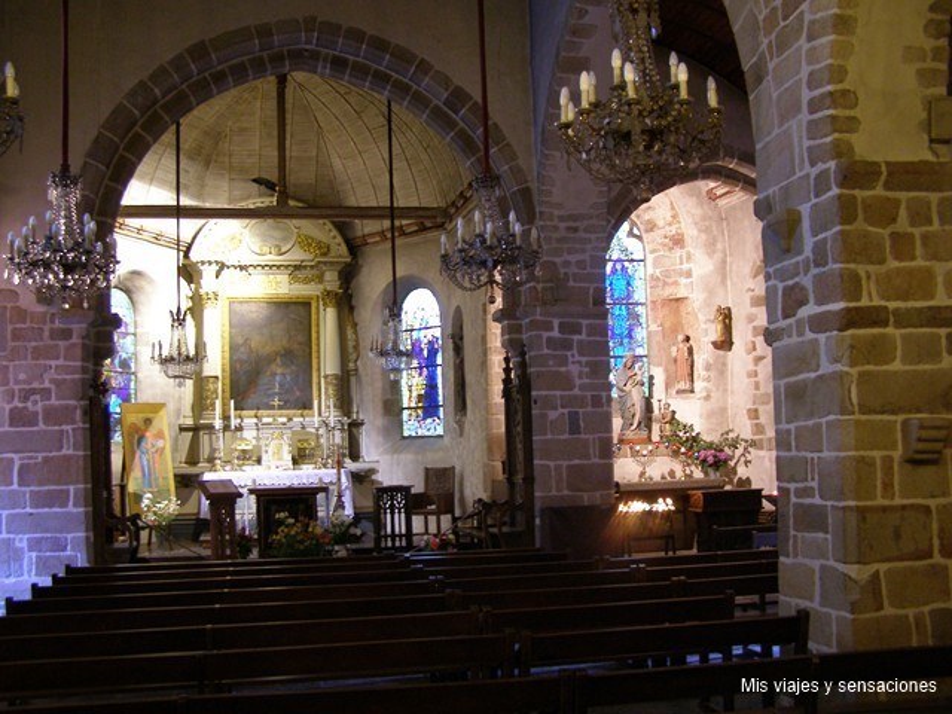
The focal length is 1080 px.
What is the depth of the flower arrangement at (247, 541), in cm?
1144.5
